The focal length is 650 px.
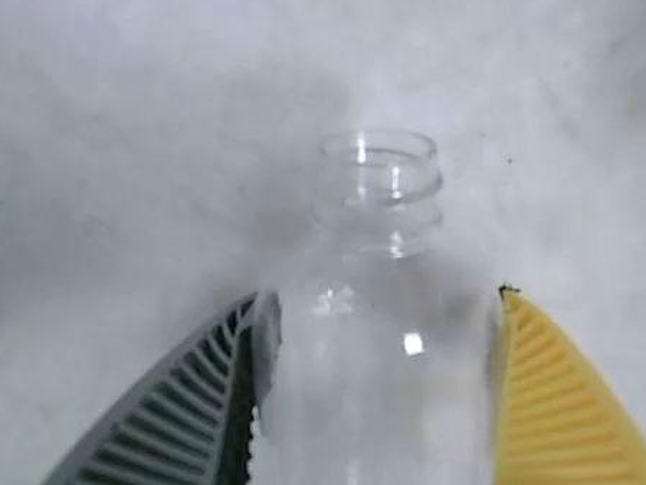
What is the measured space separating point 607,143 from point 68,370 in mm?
115

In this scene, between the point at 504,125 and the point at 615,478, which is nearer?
the point at 615,478

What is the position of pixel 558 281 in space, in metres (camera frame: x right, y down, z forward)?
(0.047, 0.008, 0.128)

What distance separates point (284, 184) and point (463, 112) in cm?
3.6

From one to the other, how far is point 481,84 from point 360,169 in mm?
26

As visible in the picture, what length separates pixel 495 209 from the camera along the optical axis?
122 mm

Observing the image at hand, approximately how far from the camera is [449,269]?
0.410ft

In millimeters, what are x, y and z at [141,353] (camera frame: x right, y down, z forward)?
(-37, 23, 136)

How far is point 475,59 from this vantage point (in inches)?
4.40

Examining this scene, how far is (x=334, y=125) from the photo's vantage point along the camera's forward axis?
0.384ft

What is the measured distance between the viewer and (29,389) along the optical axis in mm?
140

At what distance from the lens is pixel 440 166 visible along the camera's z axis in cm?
11.9

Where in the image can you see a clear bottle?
(377, 356)

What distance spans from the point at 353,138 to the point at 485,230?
3.1 cm

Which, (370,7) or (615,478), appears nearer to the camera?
(615,478)

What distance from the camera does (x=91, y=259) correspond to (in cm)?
12.8

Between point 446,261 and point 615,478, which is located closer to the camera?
point 615,478

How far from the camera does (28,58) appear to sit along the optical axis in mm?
114
